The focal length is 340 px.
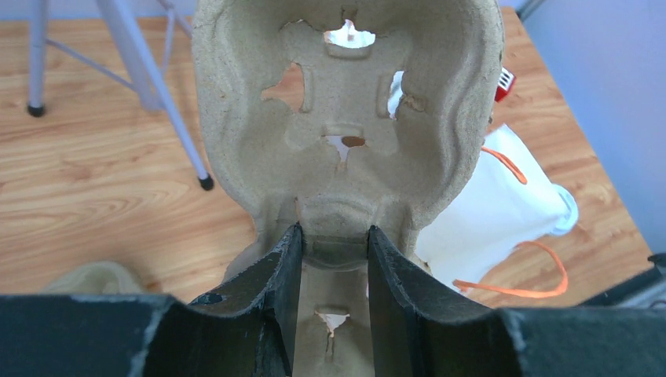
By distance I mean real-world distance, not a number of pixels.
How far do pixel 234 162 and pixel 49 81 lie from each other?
57.0cm

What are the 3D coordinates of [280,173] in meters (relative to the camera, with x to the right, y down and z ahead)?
(-0.025, -0.008, 0.148)

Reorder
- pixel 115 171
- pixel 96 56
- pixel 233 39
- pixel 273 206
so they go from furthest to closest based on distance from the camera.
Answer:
pixel 96 56 > pixel 115 171 > pixel 273 206 > pixel 233 39

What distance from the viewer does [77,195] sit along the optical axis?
466mm

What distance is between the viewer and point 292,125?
0.528 feet

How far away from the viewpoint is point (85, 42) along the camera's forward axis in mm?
546

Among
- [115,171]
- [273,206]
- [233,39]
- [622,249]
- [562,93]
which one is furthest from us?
[562,93]

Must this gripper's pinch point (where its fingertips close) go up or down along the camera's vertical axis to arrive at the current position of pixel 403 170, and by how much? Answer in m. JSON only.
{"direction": "up", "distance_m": 0.026}

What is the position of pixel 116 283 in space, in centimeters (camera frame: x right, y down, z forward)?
(-25.4, 10.5, 38.4)

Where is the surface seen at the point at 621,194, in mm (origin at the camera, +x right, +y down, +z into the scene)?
(668, 6, 793)

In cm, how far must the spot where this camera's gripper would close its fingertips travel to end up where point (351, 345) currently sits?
5.9

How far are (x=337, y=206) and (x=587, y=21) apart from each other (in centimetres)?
96.0

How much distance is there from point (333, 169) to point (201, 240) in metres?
0.401

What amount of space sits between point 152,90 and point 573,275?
80.6 cm

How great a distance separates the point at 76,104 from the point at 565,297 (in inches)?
34.83

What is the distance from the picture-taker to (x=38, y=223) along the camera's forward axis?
0.442m

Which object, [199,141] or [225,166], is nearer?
[225,166]

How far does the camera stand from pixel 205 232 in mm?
495

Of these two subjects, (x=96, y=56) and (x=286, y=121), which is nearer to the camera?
(x=286, y=121)

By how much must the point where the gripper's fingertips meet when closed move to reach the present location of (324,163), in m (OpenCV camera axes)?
(-0.005, -0.030, 0.001)

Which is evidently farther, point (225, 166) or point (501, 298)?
point (501, 298)

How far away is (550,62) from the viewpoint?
88.4 centimetres

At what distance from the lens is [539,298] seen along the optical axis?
60.6 centimetres

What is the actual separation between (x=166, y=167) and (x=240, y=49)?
17.70 inches

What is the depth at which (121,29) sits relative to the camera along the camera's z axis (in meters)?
0.342

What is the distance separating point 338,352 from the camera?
6.35 inches

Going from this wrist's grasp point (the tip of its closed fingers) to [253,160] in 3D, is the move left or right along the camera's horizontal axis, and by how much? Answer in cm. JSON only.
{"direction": "left", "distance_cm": 3.4}
